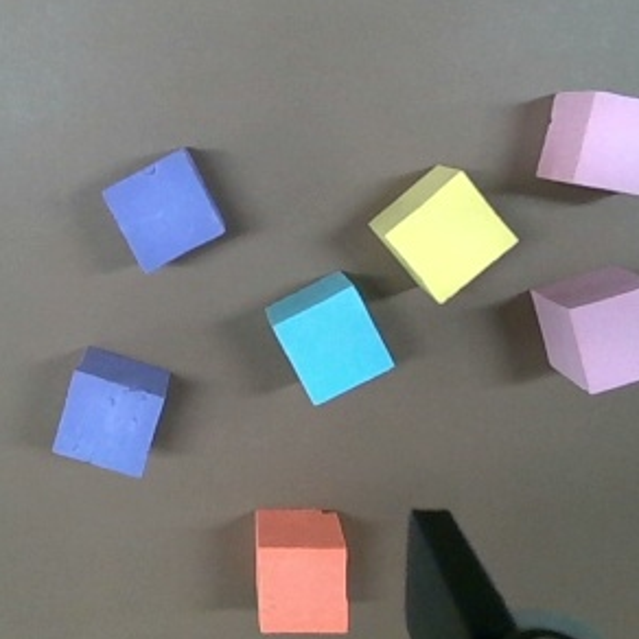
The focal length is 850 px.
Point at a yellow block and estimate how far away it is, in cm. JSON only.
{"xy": [447, 235], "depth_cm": 54.1}
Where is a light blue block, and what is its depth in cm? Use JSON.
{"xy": [324, 327], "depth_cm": 54.7}
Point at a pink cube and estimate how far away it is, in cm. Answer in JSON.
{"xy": [611, 141], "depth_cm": 53.3}
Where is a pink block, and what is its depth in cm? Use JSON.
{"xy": [607, 333], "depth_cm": 54.4}
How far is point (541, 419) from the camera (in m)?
0.618
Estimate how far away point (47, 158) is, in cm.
59.1
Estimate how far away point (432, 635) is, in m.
0.133
